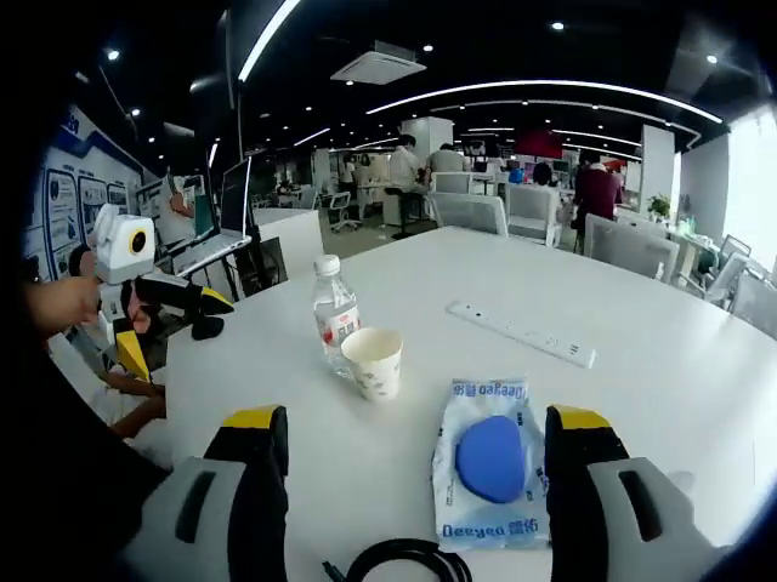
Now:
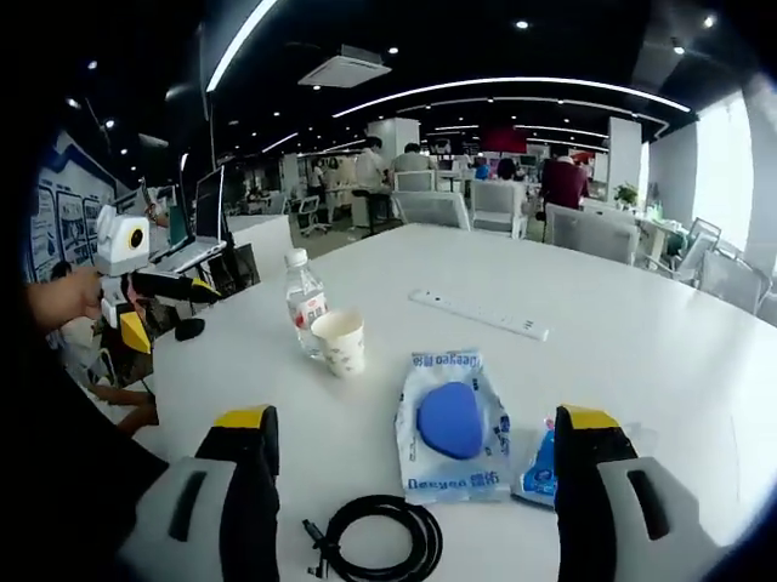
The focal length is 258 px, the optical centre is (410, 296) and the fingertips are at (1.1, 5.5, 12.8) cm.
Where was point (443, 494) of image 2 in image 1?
[480, 542]
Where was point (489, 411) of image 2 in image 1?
[533, 450]
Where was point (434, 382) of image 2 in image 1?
[476, 415]
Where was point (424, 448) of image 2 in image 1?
[462, 490]
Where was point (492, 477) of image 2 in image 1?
[531, 524]
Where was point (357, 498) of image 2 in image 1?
[383, 542]
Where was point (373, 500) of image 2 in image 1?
[401, 544]
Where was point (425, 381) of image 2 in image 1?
[466, 413]
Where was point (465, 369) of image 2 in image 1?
[510, 401]
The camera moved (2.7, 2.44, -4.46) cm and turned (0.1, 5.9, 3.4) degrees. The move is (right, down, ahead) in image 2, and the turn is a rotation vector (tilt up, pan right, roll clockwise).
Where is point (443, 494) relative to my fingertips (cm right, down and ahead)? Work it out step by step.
Match in image 1: (480, 542)
Lens distortion: too large to triangulate
Depth ≈ 19.1 cm
Right of the camera ≈ 3.2 cm
Down from the camera ≈ 19.0 cm
From the fingertips = (right, down, depth) - fingertips = (3.2, 19.0, 19.1) - (1.1, 5.5, 12.8) = (2.1, 13.5, 6.3) cm
Is that point where the fingertips would close? no
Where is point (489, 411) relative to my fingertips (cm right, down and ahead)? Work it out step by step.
Match in image 1: (533, 450)
Lens distortion: too large to triangulate
Depth ≈ 28.9 cm
Right of the camera ≈ 10.0 cm
Down from the camera ≈ 14.5 cm
From the fingertips = (right, down, depth) - fingertips = (10.0, 14.5, 28.9) - (1.1, 5.5, 12.8) = (8.9, 9.0, 16.1) cm
Is that point where the fingertips would close? no
